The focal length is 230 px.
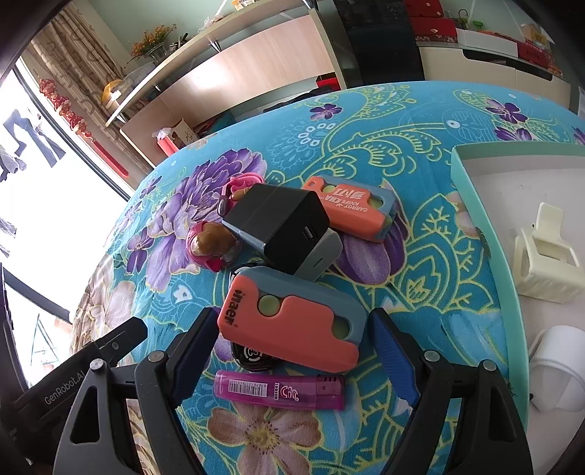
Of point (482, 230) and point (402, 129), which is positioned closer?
point (482, 230)

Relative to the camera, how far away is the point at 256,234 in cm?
11.1

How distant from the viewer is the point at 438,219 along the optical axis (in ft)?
0.42

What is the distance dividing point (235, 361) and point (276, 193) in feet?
0.36

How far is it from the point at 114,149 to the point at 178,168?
121.5cm

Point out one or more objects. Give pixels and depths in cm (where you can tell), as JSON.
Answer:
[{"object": "mint-rimmed white tray", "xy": [472, 197], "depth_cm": 9.9}, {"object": "purple lighter", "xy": [280, 395], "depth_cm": 10.2}, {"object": "cream hair clip", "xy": [545, 259]}, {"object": "black charger block", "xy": [280, 227], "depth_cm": 10.7}, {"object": "black toy car", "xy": [252, 356], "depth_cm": 11.5}]

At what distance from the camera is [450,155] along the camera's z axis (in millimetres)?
146

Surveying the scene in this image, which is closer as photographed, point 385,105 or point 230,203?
point 230,203

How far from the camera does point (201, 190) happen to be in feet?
0.89

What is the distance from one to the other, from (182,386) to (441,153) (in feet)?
0.77

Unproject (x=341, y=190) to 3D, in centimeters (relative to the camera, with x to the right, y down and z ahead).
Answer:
(3.5, -4.2, 15.1)

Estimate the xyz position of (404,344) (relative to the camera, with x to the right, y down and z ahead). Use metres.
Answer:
(0.046, 0.038, 0.077)

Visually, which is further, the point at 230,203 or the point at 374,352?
the point at 230,203

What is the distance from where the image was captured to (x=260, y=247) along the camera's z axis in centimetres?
10.6

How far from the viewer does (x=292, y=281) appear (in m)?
0.11

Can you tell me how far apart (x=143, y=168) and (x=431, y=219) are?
5.292ft

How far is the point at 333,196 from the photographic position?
15.1 cm

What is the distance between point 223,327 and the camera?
0.308ft
